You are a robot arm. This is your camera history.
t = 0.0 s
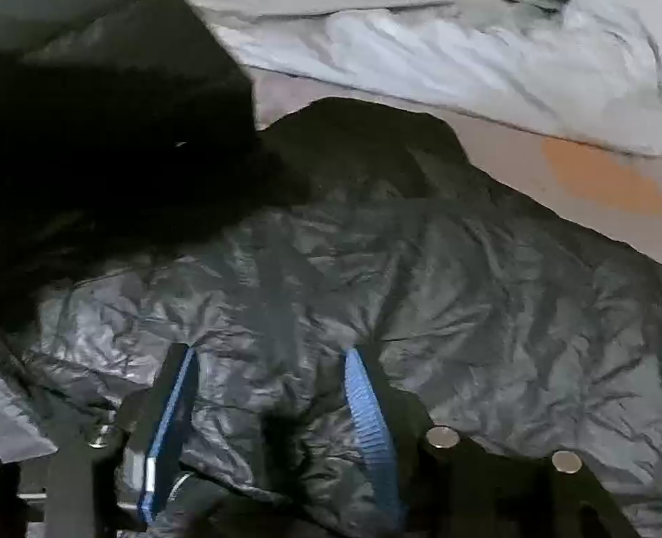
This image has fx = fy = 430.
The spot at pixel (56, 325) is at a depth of 0.183 m.
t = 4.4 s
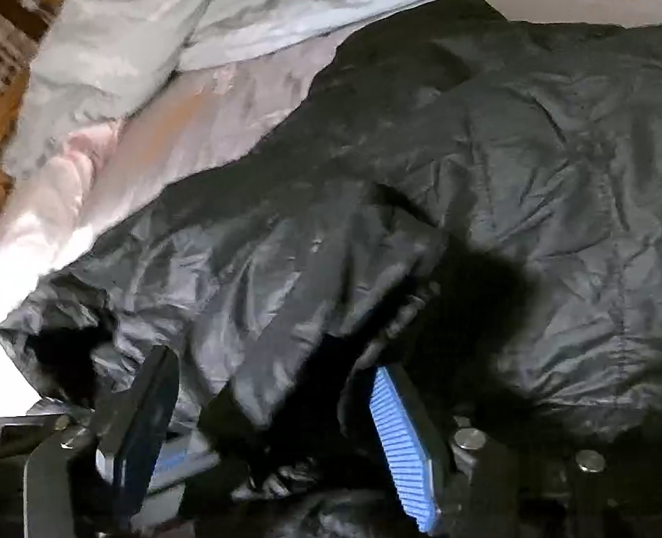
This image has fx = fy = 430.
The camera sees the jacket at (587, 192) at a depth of 0.132 m.
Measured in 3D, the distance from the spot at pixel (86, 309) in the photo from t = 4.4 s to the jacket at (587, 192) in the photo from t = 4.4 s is 0.293 m.
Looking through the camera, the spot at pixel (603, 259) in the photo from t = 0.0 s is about 0.198 m away.
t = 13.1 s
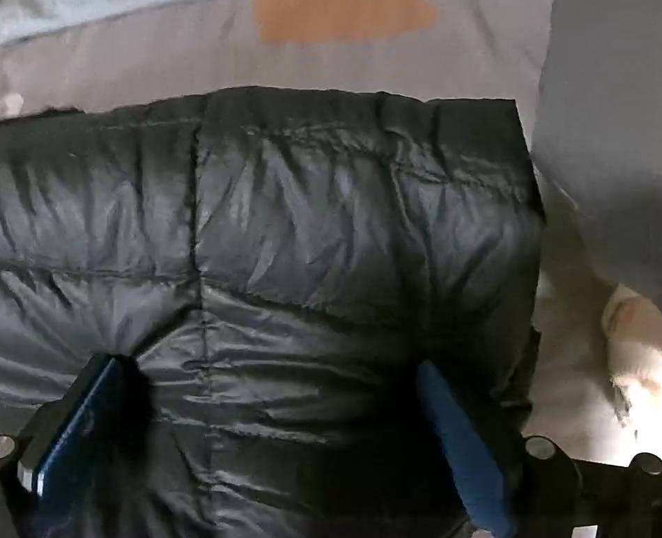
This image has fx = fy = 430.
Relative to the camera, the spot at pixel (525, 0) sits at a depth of 0.245 m.
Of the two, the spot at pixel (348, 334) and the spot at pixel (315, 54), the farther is the spot at pixel (315, 54).
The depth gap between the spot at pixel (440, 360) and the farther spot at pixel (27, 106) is 0.159 m.
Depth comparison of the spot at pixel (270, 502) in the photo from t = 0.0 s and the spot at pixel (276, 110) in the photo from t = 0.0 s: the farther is the spot at pixel (276, 110) in the photo from t = 0.0 s.
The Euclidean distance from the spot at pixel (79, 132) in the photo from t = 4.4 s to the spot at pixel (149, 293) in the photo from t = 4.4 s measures 0.614 m.
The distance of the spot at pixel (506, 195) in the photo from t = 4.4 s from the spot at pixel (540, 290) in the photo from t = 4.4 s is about 0.039 m.
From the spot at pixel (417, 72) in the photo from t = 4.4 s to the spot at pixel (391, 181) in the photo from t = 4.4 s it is 0.077 m.
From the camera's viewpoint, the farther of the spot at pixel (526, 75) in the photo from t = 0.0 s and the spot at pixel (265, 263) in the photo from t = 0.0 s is the spot at pixel (526, 75) in the photo from t = 0.0 s.
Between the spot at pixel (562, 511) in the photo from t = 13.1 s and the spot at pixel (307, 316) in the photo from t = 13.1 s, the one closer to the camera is the spot at pixel (562, 511) in the photo from t = 13.1 s.
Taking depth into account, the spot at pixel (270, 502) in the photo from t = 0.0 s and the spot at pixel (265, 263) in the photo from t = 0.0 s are 0.113 m apart.
